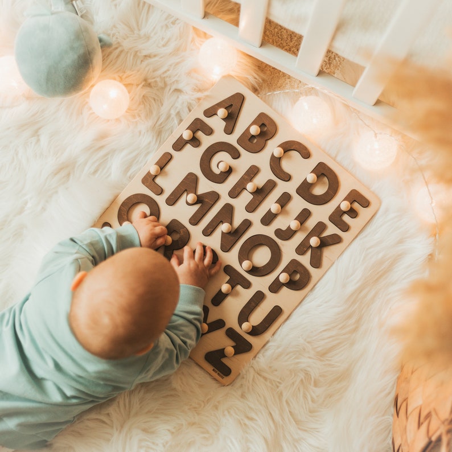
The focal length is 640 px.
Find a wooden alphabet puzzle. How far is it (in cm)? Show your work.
Location: (247, 216)
Edges: (224, 79), (265, 341)
Span in the image = √((265 - 224)² + (341 - 79)²) = 265 px
Real span ≈ 38.6 cm
Distance = focal length × real span / span in the image = 640 × 38.6 / 265 = 93.2 cm
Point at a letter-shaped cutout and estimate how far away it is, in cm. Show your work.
Location: (200, 197)
Edges: (177, 185), (209, 210)
Span in the image = √((209 - 177)² + (210 - 185)²) = 41 px
Real span ≈ 5.9 cm
Distance = focal length × real span / span in the image = 640 × 5.9 / 41 = 92.1 cm
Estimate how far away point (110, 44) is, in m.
0.936
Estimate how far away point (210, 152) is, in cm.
93.9
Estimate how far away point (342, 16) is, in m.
0.759
